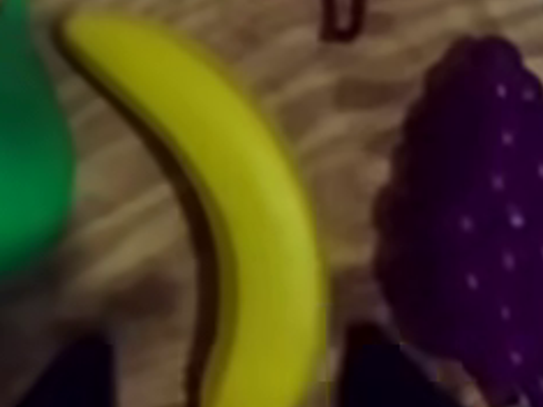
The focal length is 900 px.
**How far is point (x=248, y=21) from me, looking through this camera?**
about 30.4 centimeters

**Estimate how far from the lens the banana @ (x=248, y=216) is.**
about 26.6 centimeters

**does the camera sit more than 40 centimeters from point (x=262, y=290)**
no

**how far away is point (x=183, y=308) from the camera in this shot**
about 29.9 centimeters

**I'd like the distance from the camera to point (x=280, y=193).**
about 26.5 centimeters

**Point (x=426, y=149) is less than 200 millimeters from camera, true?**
no

